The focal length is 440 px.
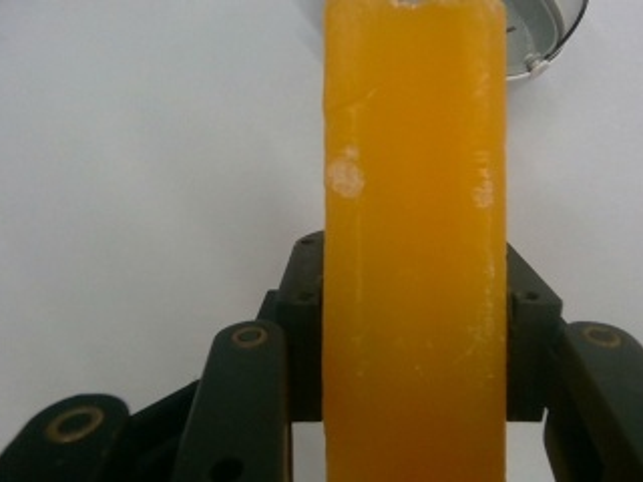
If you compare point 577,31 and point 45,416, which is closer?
point 45,416

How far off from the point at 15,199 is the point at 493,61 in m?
0.238

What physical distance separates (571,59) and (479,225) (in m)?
0.230

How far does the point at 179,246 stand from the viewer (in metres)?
0.222

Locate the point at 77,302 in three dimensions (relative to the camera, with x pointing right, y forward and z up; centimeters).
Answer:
(-11.5, 21.7, -2.9)

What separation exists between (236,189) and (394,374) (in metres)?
0.172

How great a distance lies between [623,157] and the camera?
0.742ft

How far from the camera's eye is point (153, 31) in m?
0.247

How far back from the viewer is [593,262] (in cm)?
21.4

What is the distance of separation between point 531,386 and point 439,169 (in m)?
0.042

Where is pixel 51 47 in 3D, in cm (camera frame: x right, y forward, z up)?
(-14.4, 24.6, 10.4)

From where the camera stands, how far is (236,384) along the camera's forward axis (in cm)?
6.2

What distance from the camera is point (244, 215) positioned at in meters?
0.224

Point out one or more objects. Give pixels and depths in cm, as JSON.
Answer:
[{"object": "orange bar", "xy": [414, 242], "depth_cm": 7.1}]

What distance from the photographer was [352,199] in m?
0.073

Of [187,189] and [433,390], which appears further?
[187,189]

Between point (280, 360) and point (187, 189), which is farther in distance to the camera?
point (187, 189)

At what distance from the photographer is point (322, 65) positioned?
0.241m
